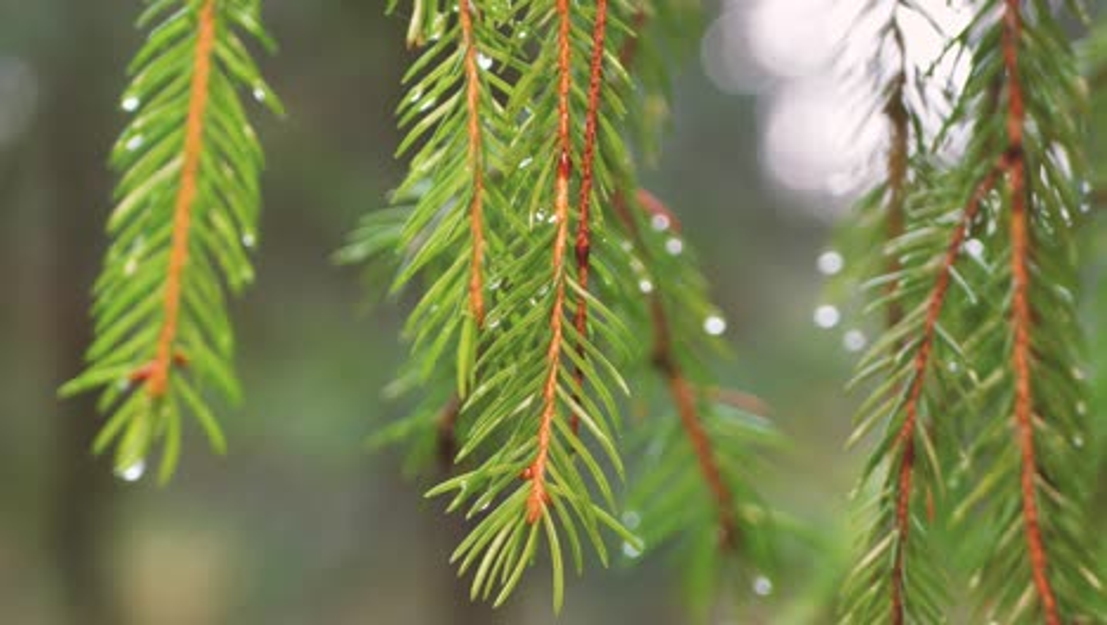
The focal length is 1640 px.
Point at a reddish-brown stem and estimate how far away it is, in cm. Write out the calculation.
Position in the image: (684, 387)
Edge pixels: (623, 197), (732, 548)
Size in the image = √((732 - 623)² + (548 - 197)²) = 368 px
Actual size ≈ 10.5 cm
Depth = focal length × actual size / size in the image = 1640 × 10.5 / 368 = 46.8 cm
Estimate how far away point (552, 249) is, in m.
0.322
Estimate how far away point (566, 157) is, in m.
0.323
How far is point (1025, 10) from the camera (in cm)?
36.3
